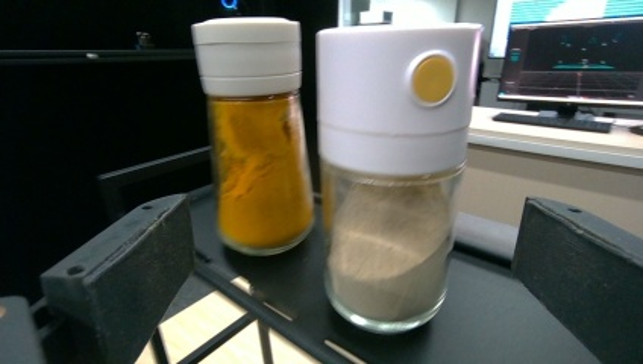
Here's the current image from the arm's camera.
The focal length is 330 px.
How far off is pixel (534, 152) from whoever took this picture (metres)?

1.29 metres.

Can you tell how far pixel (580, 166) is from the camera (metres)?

1.21 metres.

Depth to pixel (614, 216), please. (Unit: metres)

1.18 metres.

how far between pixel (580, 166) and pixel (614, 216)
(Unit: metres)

0.21 metres.

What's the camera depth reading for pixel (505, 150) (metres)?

1.36 metres.

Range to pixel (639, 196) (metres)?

1.13 metres.

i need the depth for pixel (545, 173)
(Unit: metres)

1.29 metres.

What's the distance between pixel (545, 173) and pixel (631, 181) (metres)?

0.25 metres.

